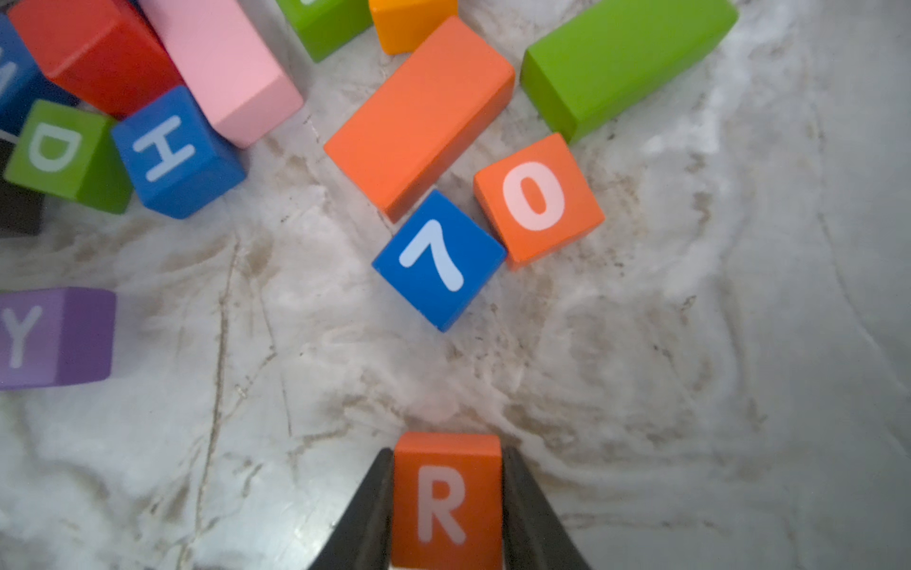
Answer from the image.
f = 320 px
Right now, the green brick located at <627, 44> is 5.1 inches from the gripper tips.
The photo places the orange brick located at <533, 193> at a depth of 3.7 inches.
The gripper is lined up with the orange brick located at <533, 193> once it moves 0.9 inches right and 2.7 inches up.
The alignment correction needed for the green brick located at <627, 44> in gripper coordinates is 2.1 inches right and 4.1 inches up.
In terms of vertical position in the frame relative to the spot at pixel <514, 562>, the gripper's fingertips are further up.
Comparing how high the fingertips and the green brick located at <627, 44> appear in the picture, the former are lower.
